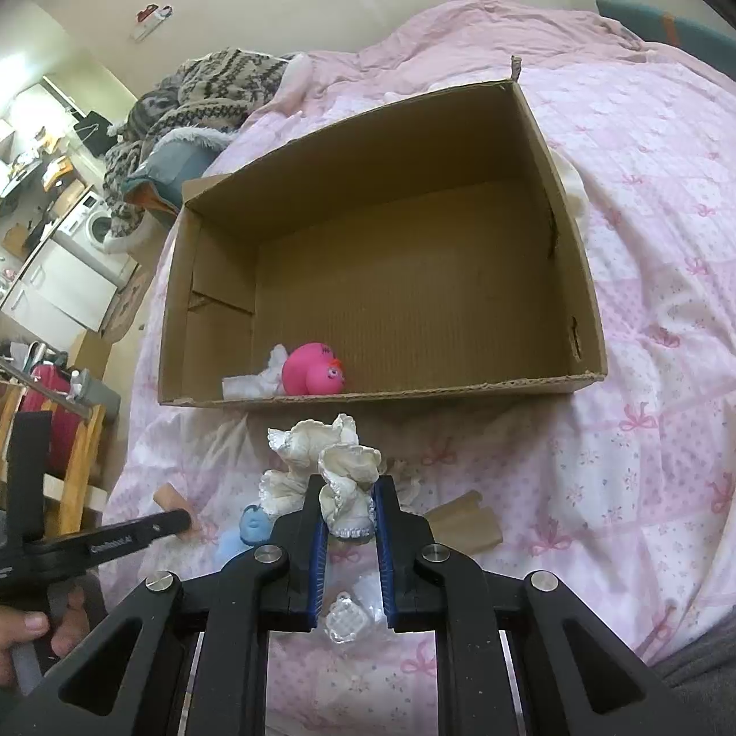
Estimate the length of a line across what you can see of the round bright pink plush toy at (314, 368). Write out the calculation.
Actual span ≈ 4.5 cm
Edge pixels: (282, 369), (341, 368)
Apparent span = √((341 − 282)² + (369 − 368)²) = 59 px
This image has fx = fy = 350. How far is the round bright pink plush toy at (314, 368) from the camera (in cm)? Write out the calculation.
Depth = focal length × actual span ÷ apparent span = 350 × 4.5 ÷ 59 = 26.7 cm
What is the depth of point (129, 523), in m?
0.169
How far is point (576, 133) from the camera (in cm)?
28.3
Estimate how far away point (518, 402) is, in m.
0.208
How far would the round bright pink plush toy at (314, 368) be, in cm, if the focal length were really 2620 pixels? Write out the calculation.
Depth = focal length × actual span ÷ apparent span = 2620 × 4.5 ÷ 59 = 199.8 cm
